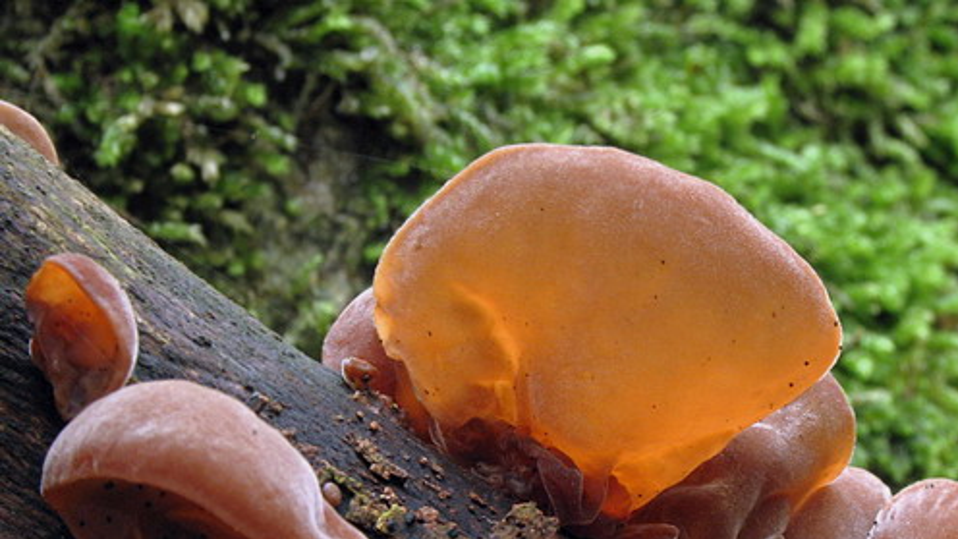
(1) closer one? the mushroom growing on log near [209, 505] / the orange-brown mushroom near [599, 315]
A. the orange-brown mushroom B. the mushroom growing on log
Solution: B.
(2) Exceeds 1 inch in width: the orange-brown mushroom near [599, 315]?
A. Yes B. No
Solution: A.
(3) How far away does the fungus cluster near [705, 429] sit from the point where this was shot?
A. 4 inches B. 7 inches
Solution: B.
